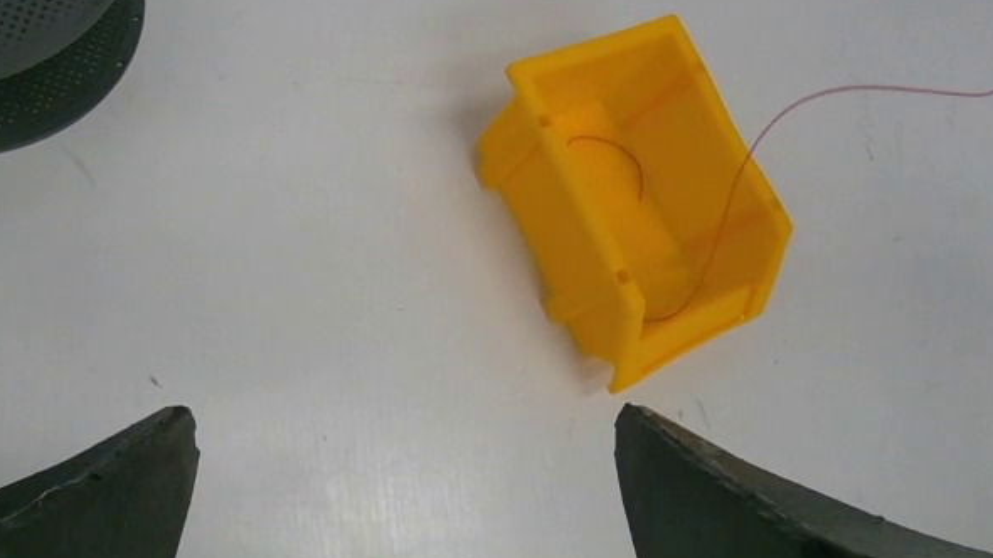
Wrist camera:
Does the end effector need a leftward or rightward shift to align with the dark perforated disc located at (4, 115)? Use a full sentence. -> To bring the tool in line with the dark perforated disc located at (4, 115), nudge it left.
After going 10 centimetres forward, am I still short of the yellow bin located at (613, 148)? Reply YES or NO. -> YES.
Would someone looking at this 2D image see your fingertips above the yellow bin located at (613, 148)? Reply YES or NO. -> NO.
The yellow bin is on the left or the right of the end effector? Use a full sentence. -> With the gripper as reference, the yellow bin sits to the right.
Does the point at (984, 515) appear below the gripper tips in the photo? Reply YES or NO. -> YES.
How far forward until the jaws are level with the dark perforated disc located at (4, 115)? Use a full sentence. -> Ignoring sideways offset, the dark perforated disc located at (4, 115) is ahead of the fingertips along the tool axis by 23.6 centimetres.
